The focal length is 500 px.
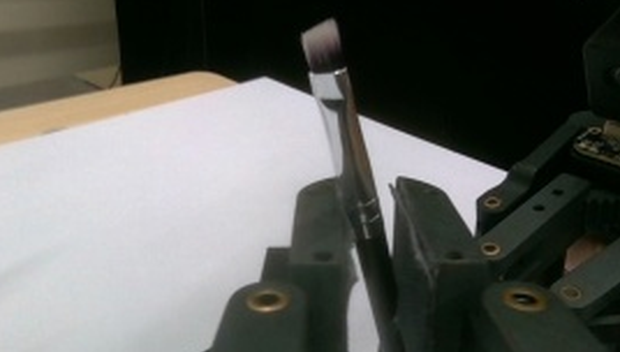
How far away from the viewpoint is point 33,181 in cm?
34.6

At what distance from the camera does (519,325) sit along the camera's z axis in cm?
6.2

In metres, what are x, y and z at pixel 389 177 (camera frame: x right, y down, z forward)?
(0.071, 0.001, 0.442)

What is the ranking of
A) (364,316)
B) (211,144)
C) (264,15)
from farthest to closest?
1. (264,15)
2. (211,144)
3. (364,316)

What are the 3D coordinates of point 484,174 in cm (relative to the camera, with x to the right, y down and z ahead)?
(16.6, -0.1, 47.3)

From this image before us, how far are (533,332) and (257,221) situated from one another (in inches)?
11.68

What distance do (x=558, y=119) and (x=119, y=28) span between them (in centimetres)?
106.7

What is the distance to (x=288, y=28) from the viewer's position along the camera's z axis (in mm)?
1294

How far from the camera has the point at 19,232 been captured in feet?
0.98

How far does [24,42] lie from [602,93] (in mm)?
1677

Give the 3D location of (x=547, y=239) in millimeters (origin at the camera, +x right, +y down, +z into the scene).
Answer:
(72, 19, 150)

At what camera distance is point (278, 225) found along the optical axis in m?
0.35

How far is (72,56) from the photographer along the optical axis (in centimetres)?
165.4

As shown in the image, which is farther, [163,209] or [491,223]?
[163,209]

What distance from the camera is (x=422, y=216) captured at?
0.282 ft

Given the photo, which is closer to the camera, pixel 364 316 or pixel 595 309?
pixel 595 309

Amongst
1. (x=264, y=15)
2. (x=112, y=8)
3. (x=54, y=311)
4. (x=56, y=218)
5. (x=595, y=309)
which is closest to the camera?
(x=595, y=309)

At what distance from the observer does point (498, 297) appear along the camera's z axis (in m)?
0.07

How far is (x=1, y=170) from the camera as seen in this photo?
353 millimetres

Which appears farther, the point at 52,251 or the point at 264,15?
the point at 264,15

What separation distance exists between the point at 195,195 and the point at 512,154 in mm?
884

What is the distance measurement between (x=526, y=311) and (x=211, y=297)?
0.765 ft

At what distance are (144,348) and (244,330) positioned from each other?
0.659 feet
